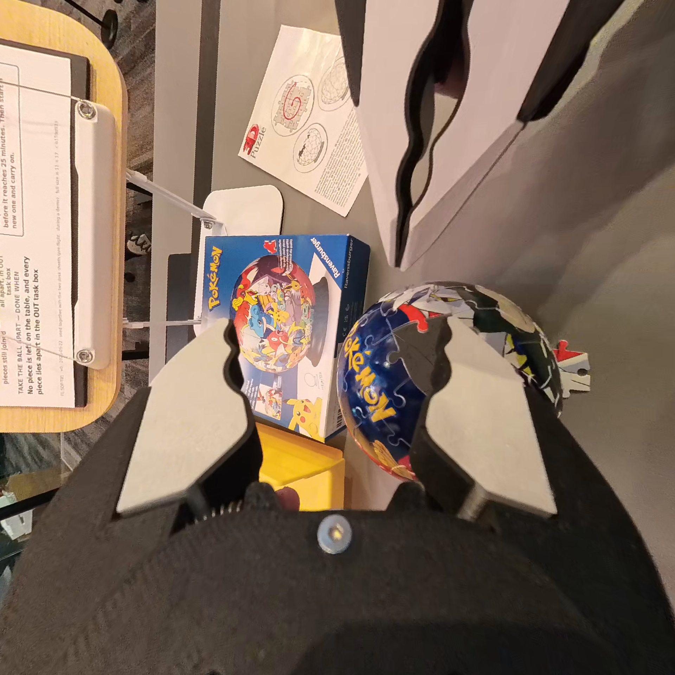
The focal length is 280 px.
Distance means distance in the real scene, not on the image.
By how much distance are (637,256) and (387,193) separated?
0.18 meters

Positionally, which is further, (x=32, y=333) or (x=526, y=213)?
(x=32, y=333)

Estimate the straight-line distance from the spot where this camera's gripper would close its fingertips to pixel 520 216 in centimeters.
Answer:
17.5

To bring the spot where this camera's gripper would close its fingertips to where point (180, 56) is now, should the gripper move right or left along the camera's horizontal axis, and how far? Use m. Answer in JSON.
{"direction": "left", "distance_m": 0.251}

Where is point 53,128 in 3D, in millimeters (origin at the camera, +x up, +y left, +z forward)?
(164, 223, 222)

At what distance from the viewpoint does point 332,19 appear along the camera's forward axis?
0.969 ft

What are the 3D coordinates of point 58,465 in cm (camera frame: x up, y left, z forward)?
(-148.6, 324.3, 329.2)

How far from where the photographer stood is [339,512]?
5.1 centimetres

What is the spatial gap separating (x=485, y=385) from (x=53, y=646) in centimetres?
10.0

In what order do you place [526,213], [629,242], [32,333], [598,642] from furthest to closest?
[32,333] → [526,213] → [629,242] → [598,642]

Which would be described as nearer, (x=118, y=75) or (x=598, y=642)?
(x=598, y=642)

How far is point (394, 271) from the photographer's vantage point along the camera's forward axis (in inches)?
10.65

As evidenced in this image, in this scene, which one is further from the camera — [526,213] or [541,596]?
[526,213]

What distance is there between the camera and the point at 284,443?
0.31 m

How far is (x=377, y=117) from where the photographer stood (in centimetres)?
10.6

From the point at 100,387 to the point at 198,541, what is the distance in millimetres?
285

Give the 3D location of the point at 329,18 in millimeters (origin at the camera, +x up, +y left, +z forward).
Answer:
(335, 8, 298)

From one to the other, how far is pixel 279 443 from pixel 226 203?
13.01 inches

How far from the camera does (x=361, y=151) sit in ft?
0.93

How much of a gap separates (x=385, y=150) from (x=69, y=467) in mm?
4451

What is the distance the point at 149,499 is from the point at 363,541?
4.4 centimetres

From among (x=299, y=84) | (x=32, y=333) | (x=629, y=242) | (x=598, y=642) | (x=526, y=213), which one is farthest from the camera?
(x=299, y=84)

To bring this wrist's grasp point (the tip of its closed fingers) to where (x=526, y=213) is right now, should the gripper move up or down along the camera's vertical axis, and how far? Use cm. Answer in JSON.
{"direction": "up", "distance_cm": 8.2}

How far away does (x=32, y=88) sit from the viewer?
0.714ft

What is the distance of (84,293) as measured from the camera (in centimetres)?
22.7

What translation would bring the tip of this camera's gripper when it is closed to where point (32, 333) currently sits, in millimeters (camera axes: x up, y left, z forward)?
(-7, 257, 96)

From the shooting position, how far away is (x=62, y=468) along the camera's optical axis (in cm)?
322.1
